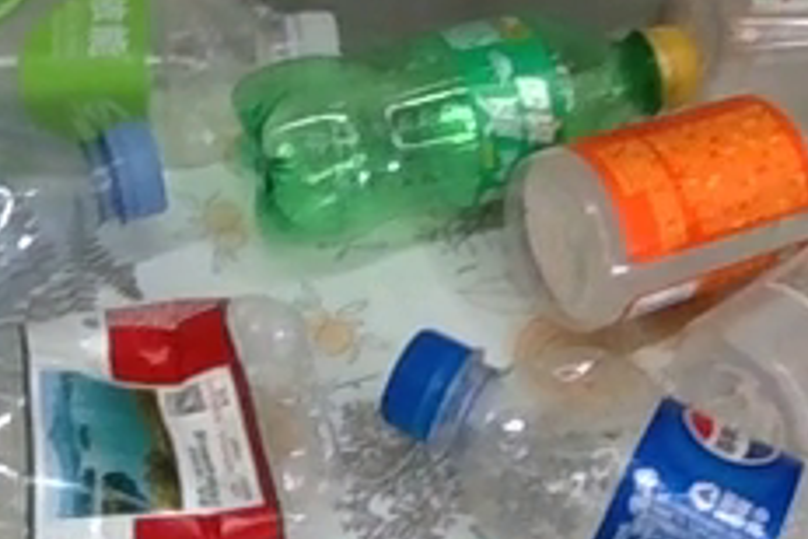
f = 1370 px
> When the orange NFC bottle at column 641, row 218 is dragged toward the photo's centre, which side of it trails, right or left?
Right.
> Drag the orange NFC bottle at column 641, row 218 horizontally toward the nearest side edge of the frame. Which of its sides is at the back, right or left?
Left.
